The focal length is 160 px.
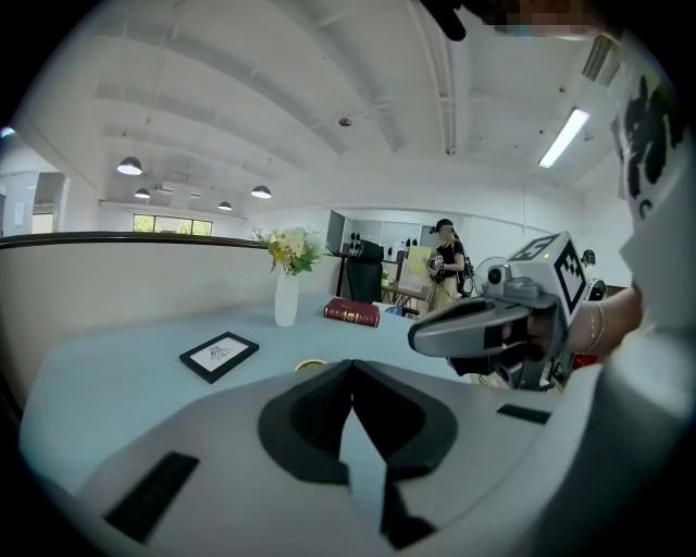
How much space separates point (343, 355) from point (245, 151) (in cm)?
498.7

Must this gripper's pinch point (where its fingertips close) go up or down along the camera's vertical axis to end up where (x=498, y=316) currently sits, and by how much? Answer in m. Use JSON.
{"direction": "up", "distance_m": 0.023}

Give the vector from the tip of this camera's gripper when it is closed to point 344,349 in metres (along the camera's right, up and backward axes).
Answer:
(-0.021, -0.144, -0.334)

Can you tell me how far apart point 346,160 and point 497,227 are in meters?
3.632

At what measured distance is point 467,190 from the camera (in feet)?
8.032

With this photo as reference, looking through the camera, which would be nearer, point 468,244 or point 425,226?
point 468,244

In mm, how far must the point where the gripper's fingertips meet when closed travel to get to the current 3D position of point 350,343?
403

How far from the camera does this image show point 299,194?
14.061 feet

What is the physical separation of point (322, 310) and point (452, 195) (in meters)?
3.296

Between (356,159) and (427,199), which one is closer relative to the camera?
(427,199)

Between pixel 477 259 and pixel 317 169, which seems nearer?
pixel 477 259

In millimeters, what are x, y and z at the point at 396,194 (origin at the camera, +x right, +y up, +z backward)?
(994, 1795, -3117)

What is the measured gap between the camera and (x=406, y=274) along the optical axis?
72.32 inches

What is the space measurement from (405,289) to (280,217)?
4.697 metres

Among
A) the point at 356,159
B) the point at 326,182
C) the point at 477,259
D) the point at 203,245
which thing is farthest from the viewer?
the point at 326,182

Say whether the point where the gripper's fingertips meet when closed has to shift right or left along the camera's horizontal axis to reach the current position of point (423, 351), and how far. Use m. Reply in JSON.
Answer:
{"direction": "right", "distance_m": 0.057}

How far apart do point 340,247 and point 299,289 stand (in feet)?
14.613

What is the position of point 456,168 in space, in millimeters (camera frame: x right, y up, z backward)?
(2078, 2173, -2471)

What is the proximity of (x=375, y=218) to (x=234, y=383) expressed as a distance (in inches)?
210.65

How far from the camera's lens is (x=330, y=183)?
3817 millimetres

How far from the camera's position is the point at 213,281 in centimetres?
49.5

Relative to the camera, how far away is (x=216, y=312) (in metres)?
0.485

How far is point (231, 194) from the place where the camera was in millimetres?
4653

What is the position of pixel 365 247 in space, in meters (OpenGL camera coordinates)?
(0.131, 0.249, -1.225)

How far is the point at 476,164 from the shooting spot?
2.263 meters

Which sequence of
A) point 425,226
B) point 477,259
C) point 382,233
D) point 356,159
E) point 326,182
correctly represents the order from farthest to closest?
point 382,233 → point 425,226 → point 326,182 → point 356,159 → point 477,259

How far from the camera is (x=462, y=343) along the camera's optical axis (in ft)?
0.368
